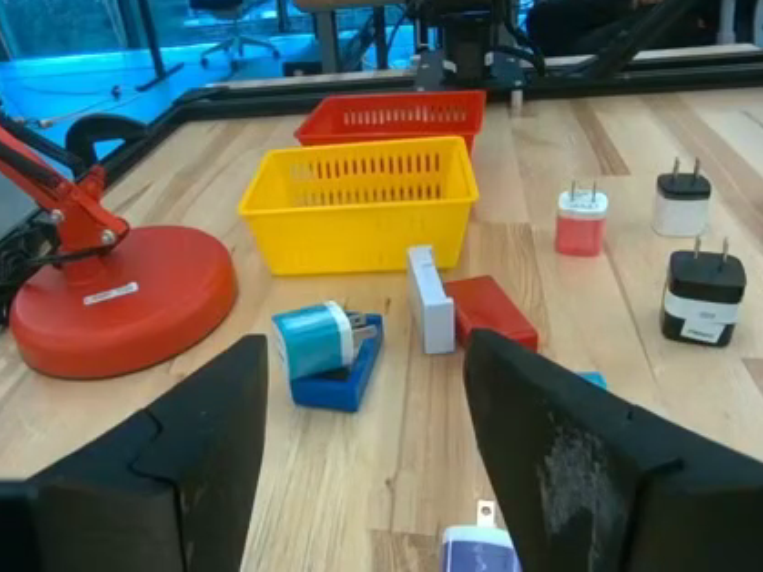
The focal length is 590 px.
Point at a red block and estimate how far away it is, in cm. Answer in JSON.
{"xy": [487, 310], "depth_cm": 32.7}
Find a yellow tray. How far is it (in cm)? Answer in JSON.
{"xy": [361, 223], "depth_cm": 37.2}
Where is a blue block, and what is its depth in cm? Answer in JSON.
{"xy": [321, 390], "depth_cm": 29.4}
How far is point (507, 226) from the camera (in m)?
0.436
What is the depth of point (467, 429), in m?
0.278
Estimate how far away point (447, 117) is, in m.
0.555
